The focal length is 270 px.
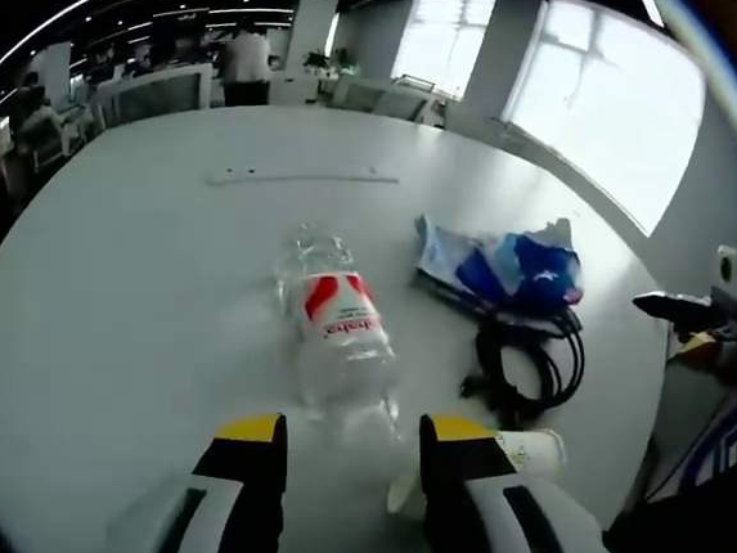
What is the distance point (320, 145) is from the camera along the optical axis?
48.1 centimetres

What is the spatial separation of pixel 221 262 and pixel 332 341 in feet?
0.537

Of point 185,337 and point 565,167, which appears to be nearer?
point 185,337

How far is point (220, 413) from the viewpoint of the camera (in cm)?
15.0

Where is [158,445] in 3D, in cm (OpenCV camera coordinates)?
(-14.5, 11.4, 11.8)

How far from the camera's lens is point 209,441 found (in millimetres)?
134

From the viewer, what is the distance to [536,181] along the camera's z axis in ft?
2.191

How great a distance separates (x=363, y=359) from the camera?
14.5 cm

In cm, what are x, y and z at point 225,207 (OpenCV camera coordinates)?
(-17.8, -8.7, 30.2)

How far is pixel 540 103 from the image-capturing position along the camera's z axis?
177.0 centimetres

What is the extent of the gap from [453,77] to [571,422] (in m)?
3.669

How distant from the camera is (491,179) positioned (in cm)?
54.0

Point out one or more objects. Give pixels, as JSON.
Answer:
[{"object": "clear bottle", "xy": [336, 333]}]

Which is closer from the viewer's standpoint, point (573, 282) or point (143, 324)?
point (143, 324)

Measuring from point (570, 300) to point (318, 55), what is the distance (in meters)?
3.902

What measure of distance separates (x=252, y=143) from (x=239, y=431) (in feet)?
1.724

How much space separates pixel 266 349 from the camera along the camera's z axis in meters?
0.192

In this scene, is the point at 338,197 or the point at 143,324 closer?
the point at 143,324
